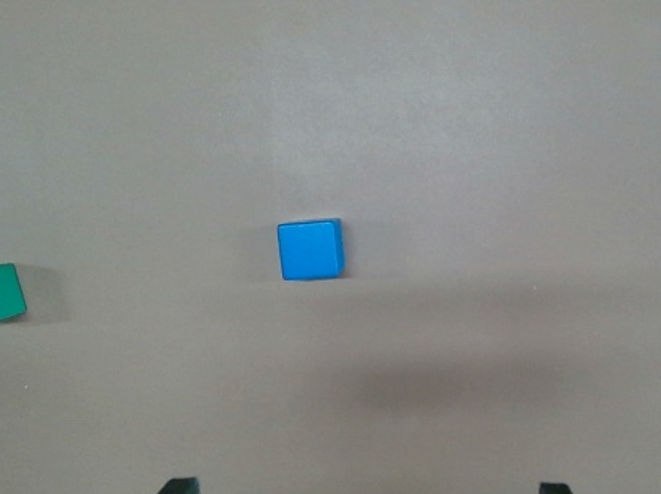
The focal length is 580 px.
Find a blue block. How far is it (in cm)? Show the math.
Pixel: (311, 245)
Edges: (279, 252), (342, 247)
Size in pixels = sqrt((342 - 279)^2 + (252 - 247)^2) = 63 px
True size ≈ 5.5 cm
Distance = focal length * true size / size in pixels = 580 * 5.5 / 63 = 50.6 cm
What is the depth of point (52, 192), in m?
0.542
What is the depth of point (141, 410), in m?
0.578
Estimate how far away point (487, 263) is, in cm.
54.9
